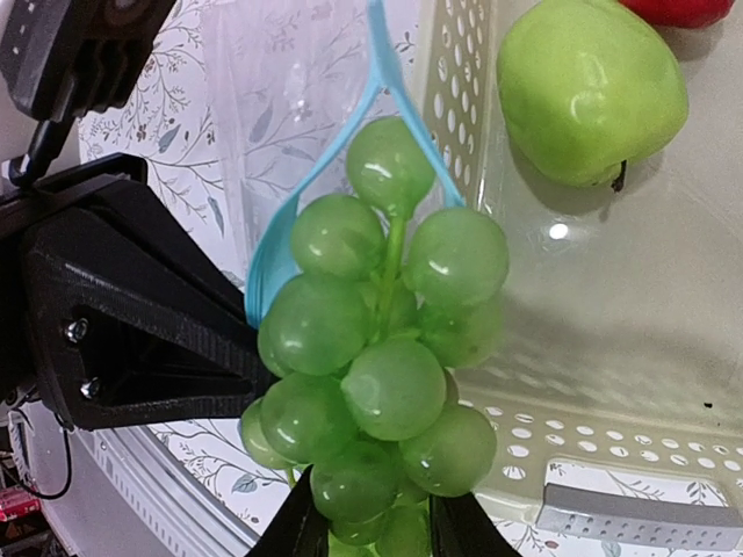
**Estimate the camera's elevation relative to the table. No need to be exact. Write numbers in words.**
one hundred ninety-nine millimetres

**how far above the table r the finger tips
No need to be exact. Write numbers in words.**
one hundred thirteen millimetres

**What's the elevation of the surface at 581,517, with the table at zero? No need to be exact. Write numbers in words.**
eighty-two millimetres

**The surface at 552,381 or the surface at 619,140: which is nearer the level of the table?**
the surface at 552,381

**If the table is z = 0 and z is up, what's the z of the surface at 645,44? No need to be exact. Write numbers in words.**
seventy-five millimetres

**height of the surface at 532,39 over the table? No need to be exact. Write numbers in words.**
seventy-four millimetres

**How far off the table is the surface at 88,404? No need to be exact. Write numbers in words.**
one hundred fifty-one millimetres

